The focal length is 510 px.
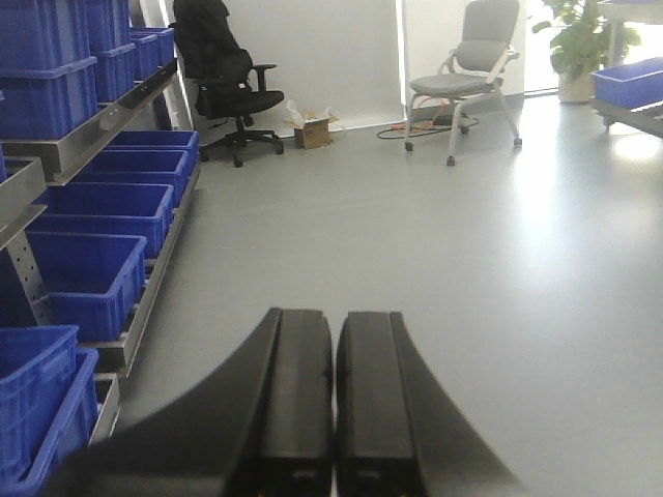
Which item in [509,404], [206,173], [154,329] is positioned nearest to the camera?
[509,404]

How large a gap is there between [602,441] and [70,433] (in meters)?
1.138

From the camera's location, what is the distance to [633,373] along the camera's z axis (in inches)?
54.02

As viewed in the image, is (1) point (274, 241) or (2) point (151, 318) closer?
(2) point (151, 318)

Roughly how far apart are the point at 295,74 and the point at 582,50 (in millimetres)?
2176

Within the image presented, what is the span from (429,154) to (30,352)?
273.2 centimetres

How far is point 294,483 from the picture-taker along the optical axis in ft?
0.264

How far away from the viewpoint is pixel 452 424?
82mm

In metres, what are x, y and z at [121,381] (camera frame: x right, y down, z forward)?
(-0.615, 0.486, 1.598)

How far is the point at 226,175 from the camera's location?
3441 millimetres

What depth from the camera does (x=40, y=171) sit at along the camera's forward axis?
1.026 metres

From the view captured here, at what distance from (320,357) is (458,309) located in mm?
1725

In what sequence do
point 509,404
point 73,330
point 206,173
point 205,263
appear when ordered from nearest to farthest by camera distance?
point 73,330 < point 509,404 < point 205,263 < point 206,173

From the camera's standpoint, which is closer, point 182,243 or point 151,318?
point 151,318

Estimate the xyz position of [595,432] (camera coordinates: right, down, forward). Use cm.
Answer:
(64.7, 48.9, 121.5)

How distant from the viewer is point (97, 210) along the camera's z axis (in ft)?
6.872

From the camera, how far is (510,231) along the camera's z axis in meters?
2.222

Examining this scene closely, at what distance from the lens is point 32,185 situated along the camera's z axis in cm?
100.3

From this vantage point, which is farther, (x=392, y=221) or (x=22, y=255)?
(x=392, y=221)

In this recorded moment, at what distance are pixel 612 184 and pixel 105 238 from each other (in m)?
2.326

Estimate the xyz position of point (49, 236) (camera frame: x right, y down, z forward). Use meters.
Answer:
(-0.858, 0.037, 1.634)

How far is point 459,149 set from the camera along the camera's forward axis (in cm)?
337.8
